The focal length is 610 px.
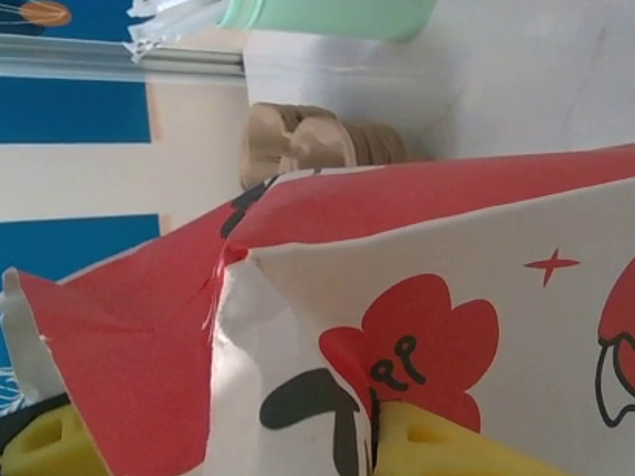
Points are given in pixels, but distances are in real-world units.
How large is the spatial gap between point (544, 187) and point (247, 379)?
0.07 meters

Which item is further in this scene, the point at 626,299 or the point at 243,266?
the point at 626,299

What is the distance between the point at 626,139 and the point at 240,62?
2.481 ft

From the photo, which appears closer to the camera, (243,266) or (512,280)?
(243,266)

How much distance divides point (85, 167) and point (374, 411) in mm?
856

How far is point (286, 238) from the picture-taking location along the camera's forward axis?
91 millimetres

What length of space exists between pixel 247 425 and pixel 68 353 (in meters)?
0.04

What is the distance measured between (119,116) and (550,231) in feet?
2.88

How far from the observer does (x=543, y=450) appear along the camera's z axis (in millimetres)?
112

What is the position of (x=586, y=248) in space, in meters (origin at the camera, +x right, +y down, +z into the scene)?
(0.050, 0.002, 0.108)

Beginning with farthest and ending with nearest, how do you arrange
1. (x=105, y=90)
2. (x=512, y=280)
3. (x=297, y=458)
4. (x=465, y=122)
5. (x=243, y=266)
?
(x=105, y=90) → (x=465, y=122) → (x=512, y=280) → (x=243, y=266) → (x=297, y=458)

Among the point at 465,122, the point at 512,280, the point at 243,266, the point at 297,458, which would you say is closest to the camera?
the point at 297,458

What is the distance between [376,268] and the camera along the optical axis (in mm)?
94

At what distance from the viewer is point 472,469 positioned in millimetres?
70

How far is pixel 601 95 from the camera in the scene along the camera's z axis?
0.32m

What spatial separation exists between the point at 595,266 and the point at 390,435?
57mm

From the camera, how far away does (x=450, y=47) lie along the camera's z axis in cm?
43.9

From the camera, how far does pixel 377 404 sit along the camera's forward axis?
0.286 ft

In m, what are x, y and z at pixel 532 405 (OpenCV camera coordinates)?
(0.040, 0.031, 0.110)

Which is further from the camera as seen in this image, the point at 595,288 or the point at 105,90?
the point at 105,90

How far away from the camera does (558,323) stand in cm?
10.9

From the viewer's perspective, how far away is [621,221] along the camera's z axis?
0.364 ft

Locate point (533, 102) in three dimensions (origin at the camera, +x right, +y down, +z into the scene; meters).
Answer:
(0.135, -0.084, 0.365)
